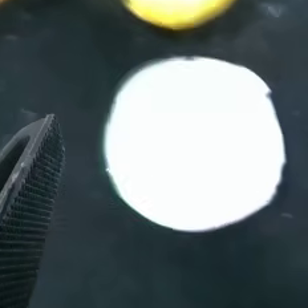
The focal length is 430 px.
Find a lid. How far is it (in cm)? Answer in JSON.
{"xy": [194, 142], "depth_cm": 25.7}
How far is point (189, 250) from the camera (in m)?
0.266
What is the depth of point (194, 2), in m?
0.254
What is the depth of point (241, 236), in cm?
27.1
